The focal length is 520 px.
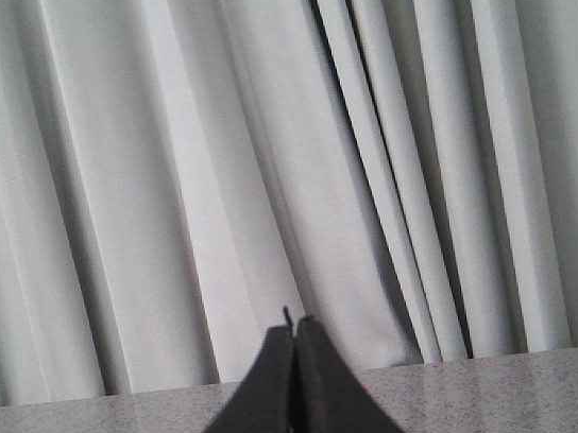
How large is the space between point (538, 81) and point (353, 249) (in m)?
0.272

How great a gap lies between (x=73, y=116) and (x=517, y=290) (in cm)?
55.2

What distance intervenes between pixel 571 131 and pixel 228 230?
38.9cm

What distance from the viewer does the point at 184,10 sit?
1.953 ft

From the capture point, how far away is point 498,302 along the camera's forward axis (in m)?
0.576

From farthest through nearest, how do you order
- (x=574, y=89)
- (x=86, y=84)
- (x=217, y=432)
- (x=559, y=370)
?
(x=86, y=84), (x=574, y=89), (x=559, y=370), (x=217, y=432)

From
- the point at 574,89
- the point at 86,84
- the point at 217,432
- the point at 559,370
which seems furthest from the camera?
the point at 86,84

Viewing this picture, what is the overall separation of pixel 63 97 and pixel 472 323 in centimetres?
54.4

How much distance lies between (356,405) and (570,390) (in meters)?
0.451

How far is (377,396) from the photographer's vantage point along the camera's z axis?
19.97 inches

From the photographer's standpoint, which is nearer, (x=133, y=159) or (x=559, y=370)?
(x=559, y=370)

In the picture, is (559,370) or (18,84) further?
(18,84)

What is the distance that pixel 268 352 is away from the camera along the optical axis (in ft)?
0.319

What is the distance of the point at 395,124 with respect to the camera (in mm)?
568

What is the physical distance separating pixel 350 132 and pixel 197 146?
178 mm

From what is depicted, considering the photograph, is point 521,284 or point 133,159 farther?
point 133,159

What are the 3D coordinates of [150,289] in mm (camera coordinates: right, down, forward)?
(-170, 89, 643)

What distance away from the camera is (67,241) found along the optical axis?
67.9 centimetres

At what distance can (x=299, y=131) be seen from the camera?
2.003 feet

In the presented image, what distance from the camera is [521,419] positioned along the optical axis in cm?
41.4

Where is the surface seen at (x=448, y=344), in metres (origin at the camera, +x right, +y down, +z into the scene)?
(0.178, 0.142, 0.576)

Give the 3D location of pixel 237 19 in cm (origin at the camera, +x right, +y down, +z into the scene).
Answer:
(-6.1, -23.2, 61.9)

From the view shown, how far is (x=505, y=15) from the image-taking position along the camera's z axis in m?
0.534
